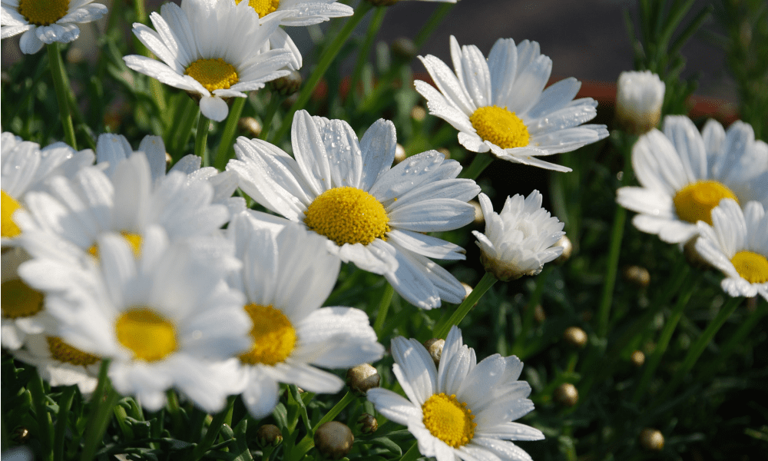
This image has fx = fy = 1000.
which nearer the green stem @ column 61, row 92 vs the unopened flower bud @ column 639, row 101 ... The green stem.
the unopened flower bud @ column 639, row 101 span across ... 1.1 cm.
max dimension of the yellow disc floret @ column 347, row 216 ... 1.3 cm.
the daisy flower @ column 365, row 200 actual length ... 4.2 cm.
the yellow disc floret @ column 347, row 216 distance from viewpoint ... 16.3 cm.
